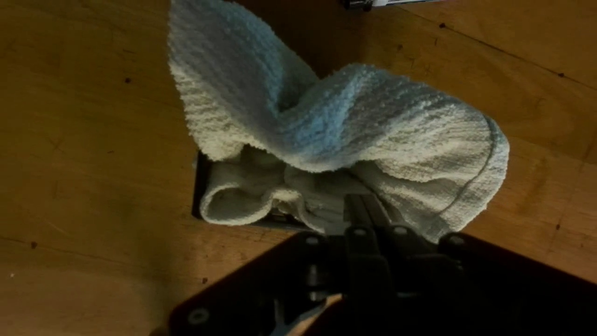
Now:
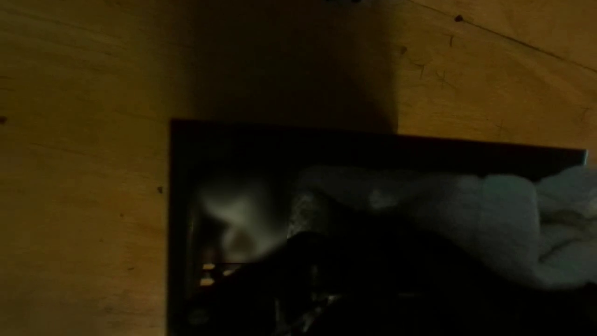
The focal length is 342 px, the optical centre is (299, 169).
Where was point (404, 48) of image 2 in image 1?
[400, 46]
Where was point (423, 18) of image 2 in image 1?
[416, 24]
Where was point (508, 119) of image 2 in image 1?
[477, 103]
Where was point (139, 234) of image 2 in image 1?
hidden
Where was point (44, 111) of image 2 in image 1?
[153, 76]
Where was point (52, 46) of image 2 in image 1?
[162, 33]
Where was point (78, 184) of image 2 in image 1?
[171, 126]
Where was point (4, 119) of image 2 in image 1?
[129, 79]
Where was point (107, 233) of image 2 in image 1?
[186, 161]
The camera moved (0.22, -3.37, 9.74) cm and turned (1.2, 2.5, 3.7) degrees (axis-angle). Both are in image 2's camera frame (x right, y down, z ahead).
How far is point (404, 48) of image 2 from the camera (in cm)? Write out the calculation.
In image 1: (400, 46)
Lens distortion: small
Without the rotation = (400, 46) rotated by (-1.2, -2.5, -3.7) degrees = (376, 50)
Shift in x = 376 − 404 = -28 px
Pixels from centre = 376 − 299 = 77 px
Depth = (focal length × move right − pixels from centre × move ahead) / shift = (342 × 0.22 − 77 × 9.74) / (-28) = (75.24 − 749.98) / (-28) = -674.74 / (-28) = 24.1 cm
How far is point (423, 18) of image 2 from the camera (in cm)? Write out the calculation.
In image 1: (416, 24)
Lens distortion: small
Without the rotation = (416, 24) rotated by (-1.2, -2.5, -3.7) degrees = (390, 28)
Shift in x = 390 − 423 = -33 px
Pixels from centre = 390 − 299 = 91 px
Depth = (focal length × move right − pixels from centre × move ahead) / shift = (342 × 0.22 − 91 × 9.74) / (-33) = (75.24 − 886.34) / (-33) = -811.1 / (-33) = 24.6 cm
